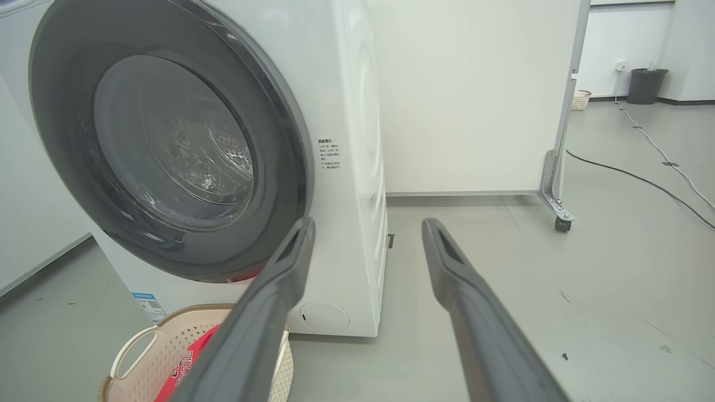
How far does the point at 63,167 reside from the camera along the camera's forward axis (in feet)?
1.217

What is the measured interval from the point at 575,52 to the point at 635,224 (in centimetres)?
56.6

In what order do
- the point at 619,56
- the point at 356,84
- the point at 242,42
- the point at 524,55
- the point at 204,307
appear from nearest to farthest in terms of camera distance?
1. the point at 242,42
2. the point at 356,84
3. the point at 204,307
4. the point at 524,55
5. the point at 619,56

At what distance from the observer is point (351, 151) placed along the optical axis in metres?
0.385

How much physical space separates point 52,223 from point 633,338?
5.175 feet

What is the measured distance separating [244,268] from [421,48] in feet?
2.578

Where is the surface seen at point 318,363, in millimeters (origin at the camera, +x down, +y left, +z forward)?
(339, 71, 561)

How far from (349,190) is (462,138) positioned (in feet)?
2.236

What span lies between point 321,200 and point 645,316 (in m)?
0.733

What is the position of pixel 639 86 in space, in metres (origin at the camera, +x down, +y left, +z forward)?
(-0.938, -2.396, 2.164)

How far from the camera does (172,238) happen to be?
44.6 centimetres

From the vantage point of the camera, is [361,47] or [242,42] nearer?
[242,42]

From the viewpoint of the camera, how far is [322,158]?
39.2 centimetres

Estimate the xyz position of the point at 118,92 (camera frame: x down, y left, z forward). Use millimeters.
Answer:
(-148, 328, 373)

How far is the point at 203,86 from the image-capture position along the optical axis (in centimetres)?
36.9

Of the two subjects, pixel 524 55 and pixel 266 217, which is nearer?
pixel 266 217

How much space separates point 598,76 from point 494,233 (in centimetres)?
260.5

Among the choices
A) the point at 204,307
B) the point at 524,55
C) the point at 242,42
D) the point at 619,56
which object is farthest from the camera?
the point at 619,56

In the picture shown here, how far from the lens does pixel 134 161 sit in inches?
17.97

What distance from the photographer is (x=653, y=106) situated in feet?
6.577

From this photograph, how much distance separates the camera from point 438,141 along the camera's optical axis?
962 millimetres

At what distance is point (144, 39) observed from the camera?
1.021 feet

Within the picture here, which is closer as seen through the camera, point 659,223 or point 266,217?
point 266,217
